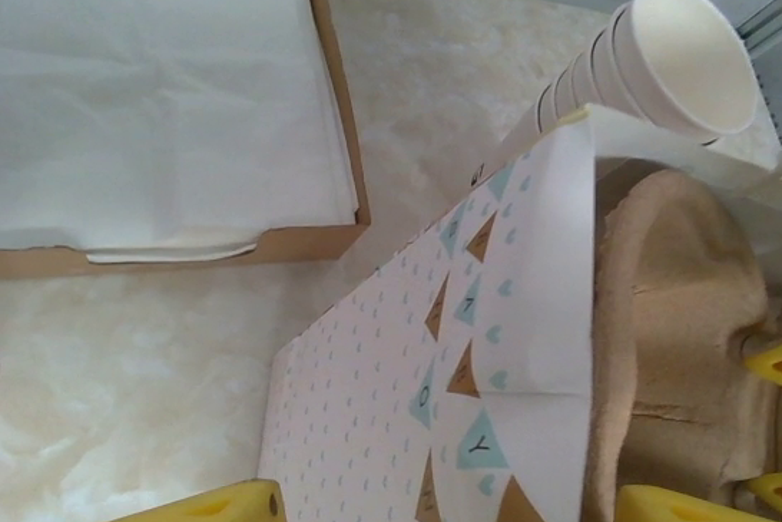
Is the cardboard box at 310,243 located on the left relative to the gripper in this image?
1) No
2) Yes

2

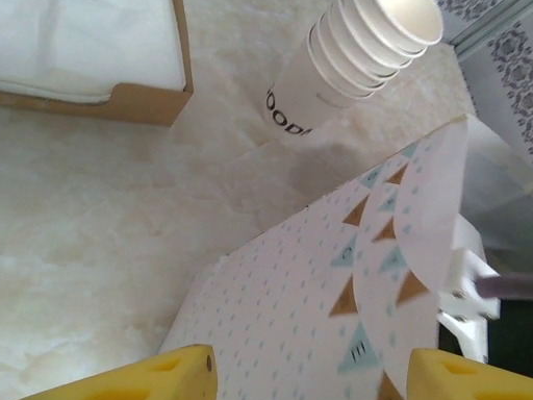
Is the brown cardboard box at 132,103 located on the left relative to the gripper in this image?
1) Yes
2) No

1

